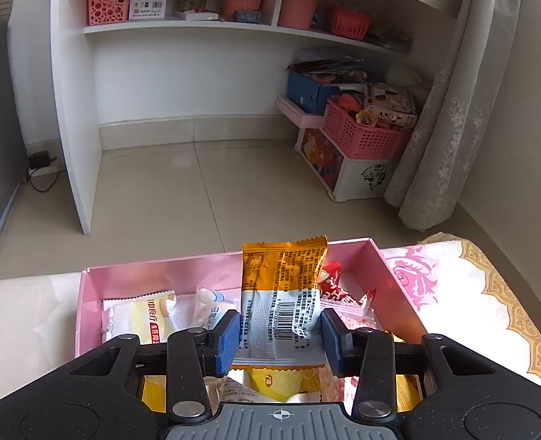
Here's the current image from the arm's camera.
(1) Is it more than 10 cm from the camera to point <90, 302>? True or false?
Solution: True
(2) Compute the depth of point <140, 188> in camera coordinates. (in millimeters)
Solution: 863 mm
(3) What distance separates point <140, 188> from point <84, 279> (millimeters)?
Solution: 715 mm
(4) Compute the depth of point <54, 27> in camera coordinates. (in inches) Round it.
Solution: 15 in
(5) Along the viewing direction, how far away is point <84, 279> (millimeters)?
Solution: 202 mm
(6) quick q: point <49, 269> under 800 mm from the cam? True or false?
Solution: True
